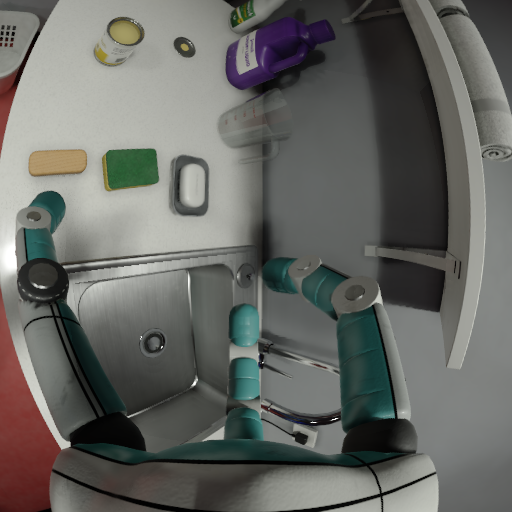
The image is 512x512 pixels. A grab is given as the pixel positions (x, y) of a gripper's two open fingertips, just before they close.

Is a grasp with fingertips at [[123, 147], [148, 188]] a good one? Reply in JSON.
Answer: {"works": true}

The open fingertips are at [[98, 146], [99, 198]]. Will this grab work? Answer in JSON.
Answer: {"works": false, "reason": "slips"}

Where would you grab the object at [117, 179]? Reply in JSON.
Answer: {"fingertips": [[126, 146], [131, 194]]}

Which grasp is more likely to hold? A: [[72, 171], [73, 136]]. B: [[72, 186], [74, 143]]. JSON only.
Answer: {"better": "B", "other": "finger_hits_object"}

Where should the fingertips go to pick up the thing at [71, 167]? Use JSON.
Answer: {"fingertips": [[56, 184], [57, 147]]}

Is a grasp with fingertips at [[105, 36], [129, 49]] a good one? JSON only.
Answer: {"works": false, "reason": "too_narrow"}

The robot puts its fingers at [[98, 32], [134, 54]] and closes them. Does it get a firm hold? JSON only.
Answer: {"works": true}

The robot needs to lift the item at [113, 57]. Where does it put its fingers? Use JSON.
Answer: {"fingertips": [[97, 33], [136, 52]]}

